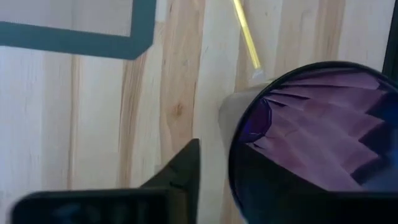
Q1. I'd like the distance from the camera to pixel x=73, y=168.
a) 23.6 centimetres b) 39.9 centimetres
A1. a

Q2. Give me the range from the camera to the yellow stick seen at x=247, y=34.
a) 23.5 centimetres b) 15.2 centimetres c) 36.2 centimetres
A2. a

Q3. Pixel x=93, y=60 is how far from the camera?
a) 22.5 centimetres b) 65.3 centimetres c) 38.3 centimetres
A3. a

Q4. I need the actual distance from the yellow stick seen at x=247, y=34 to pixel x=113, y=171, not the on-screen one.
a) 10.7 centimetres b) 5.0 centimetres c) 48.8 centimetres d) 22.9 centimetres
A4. d

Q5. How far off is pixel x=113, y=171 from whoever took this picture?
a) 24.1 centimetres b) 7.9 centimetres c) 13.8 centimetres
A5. a

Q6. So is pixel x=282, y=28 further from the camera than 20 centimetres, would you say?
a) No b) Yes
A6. b

